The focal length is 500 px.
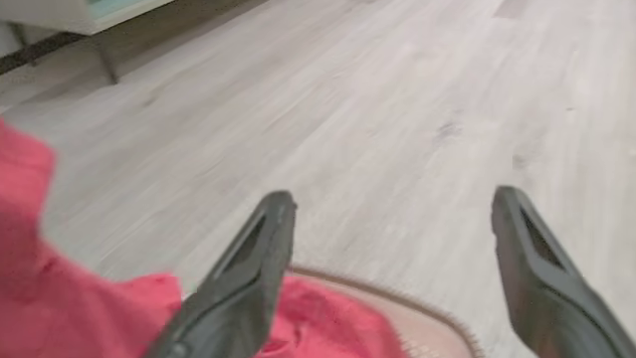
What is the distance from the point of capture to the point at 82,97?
135.7 cm

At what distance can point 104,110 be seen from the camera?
1.285m

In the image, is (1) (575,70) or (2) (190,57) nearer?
(1) (575,70)

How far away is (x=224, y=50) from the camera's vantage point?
59.78 inches

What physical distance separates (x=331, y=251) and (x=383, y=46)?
0.824 metres

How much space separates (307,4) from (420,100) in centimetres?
81.9

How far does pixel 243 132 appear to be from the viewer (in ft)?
3.709

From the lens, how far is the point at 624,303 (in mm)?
658

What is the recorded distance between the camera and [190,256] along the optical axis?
0.841m

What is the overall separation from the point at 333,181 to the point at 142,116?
0.544 meters

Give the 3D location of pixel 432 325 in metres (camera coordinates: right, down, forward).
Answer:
(0.116, 0.147, 0.511)

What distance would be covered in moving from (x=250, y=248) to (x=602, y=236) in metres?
0.804

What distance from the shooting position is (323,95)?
1230mm

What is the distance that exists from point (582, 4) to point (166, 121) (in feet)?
4.625

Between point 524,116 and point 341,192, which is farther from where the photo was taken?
point 524,116

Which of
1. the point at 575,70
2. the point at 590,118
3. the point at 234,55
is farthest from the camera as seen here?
the point at 234,55

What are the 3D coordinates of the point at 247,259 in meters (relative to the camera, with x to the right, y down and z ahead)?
(-0.013, 0.016, 0.102)

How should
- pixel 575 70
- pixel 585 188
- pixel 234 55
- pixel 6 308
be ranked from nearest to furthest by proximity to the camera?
pixel 6 308
pixel 585 188
pixel 575 70
pixel 234 55

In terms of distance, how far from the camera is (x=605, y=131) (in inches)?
38.65

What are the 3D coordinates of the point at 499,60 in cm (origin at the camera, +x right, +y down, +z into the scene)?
(49.5, -31.7, 129.4)

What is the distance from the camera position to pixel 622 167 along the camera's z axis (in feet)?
2.899

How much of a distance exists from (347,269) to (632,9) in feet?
4.712

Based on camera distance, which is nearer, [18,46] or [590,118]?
[590,118]
